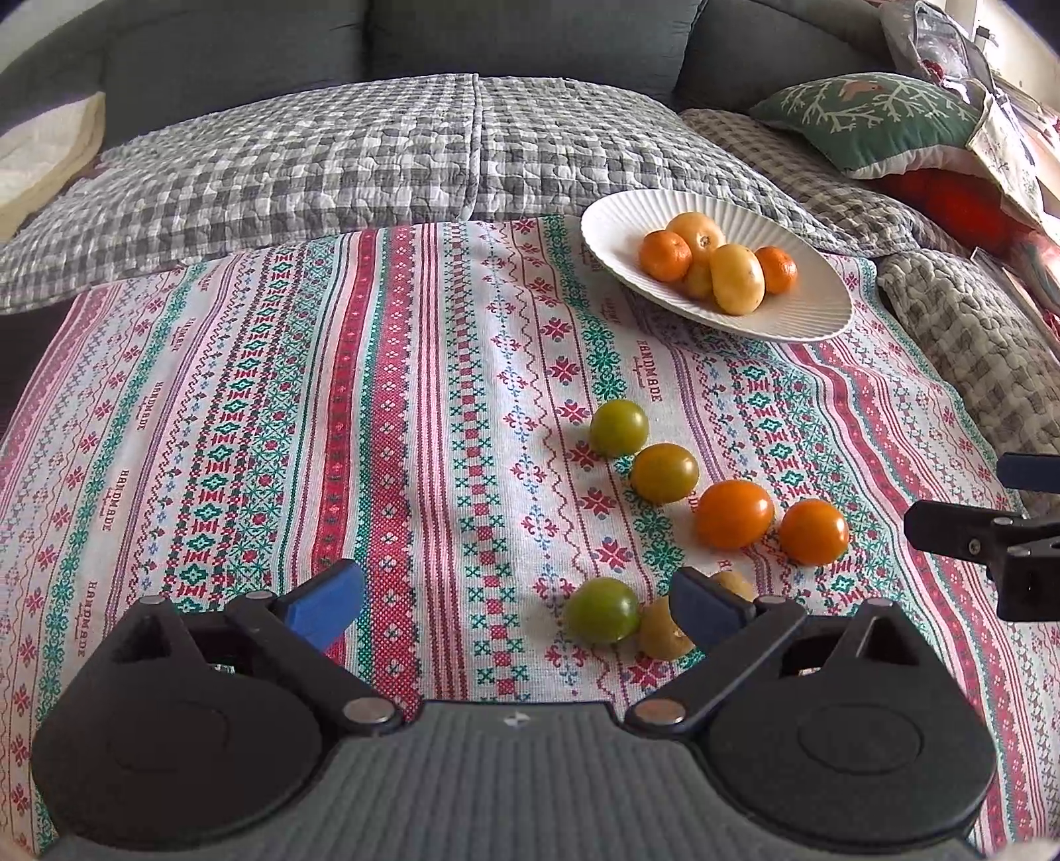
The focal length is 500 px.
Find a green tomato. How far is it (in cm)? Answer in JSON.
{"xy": [601, 610], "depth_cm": 17.6}
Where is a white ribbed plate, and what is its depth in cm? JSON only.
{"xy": [795, 318], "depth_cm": 29.7}
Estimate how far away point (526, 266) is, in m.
0.330
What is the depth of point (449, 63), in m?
0.635
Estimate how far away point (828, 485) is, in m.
0.239
